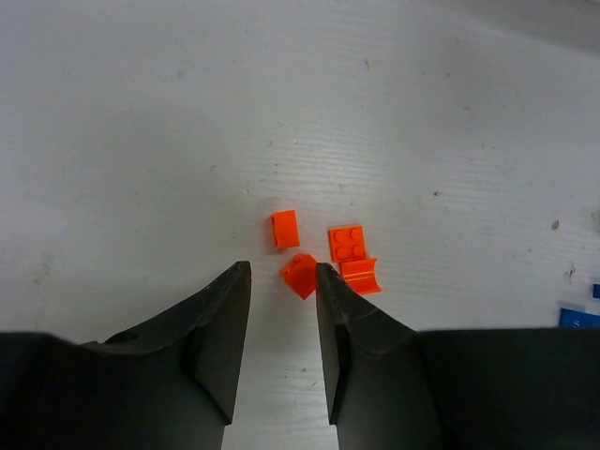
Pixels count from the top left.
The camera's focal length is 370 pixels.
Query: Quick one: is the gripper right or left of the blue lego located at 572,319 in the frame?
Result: left
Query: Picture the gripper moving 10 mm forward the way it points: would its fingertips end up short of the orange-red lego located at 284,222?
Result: Yes
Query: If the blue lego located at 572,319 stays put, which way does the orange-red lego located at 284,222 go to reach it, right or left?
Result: right
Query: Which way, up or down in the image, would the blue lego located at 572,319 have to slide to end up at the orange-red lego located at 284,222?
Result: up
